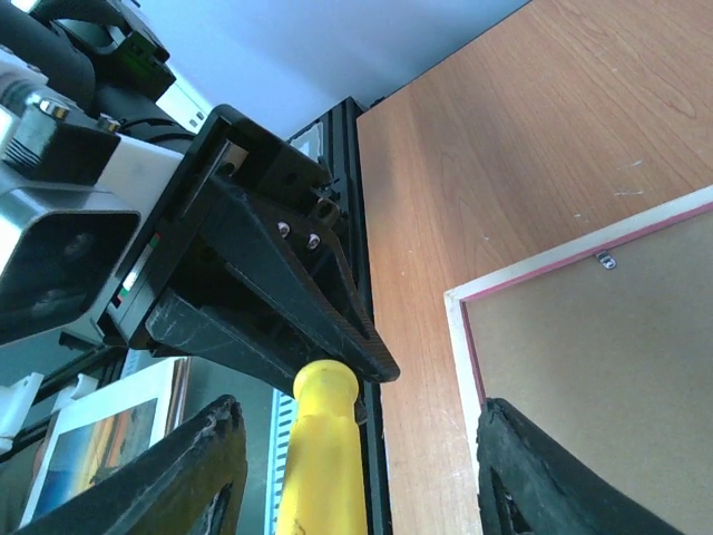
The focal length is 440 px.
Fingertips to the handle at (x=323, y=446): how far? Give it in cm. 1.1 cm
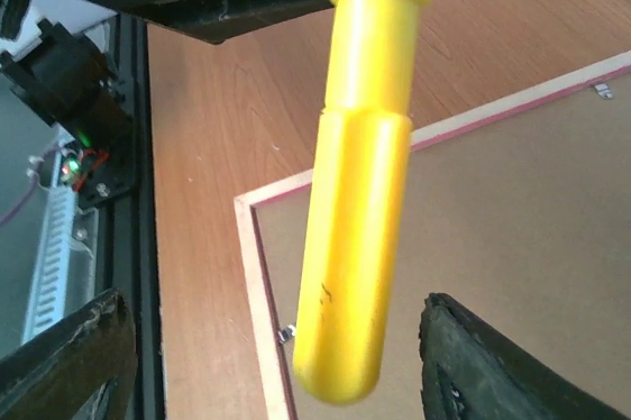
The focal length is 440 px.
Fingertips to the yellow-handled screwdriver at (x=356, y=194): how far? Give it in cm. 3.3 cm
